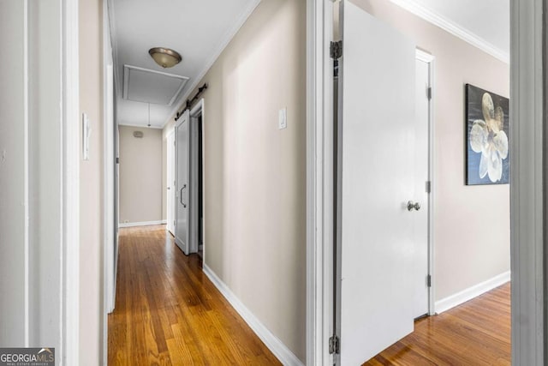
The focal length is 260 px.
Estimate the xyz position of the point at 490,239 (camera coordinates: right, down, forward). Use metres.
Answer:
(2.20, 0.58, 2.66)

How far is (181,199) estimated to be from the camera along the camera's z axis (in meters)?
4.30

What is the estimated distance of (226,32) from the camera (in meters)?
2.38

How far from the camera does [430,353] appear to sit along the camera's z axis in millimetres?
1713

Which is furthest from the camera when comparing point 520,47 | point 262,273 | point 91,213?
point 262,273

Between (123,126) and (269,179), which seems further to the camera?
(123,126)

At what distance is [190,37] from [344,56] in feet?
5.64

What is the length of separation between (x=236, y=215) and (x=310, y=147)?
1.15m

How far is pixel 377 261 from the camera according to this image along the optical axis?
160 centimetres

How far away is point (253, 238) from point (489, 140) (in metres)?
2.53

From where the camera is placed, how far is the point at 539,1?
64 cm

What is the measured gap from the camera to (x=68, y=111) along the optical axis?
515 millimetres

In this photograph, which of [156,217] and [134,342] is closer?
[134,342]

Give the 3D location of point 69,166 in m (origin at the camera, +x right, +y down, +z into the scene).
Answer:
(-0.41, -0.03, 0.52)

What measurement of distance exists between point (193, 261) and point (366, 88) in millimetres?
3160

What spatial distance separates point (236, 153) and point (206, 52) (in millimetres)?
1258

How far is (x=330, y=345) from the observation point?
4.70 feet

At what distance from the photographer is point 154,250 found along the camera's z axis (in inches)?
166

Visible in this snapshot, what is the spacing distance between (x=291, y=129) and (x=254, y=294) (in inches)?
50.1

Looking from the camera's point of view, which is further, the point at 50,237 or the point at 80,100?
the point at 80,100

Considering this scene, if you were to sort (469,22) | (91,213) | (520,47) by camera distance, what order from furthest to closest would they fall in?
(469,22)
(91,213)
(520,47)

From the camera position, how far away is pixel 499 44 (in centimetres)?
260

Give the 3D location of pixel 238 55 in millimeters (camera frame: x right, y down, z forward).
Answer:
(-308, -1107, 2266)
